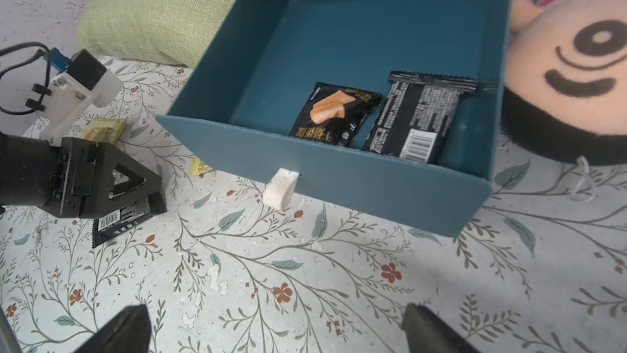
Query: which closer to fingertip, the plush toy or the black cookie packet at pixel (338, 107)
Result: The black cookie packet
Query: Give the fingertip-relative position of the green cushion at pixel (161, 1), gripper frame. Round it.
Result: 14 centimeters left; 10 centimeters up; 33 centimeters forward
